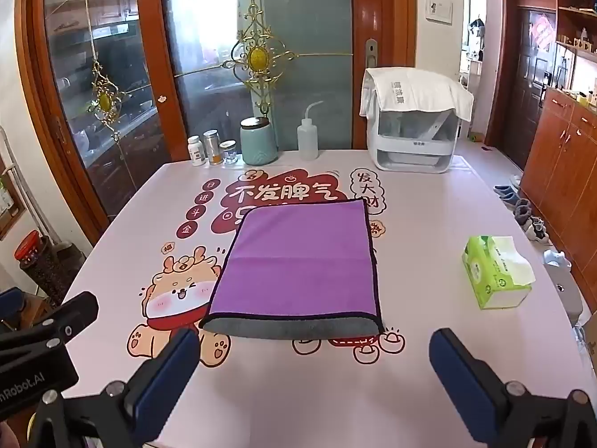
Query: If someone assumed the teal canister was exactly as large as the purple towel near (x=297, y=276), would they underestimate or overestimate the size of the teal canister?
Result: overestimate
Query: Suppose the length of the purple towel near (x=297, y=276) minus the length of the teal canister came out above zero. Must something have gone wrong?
Result: no
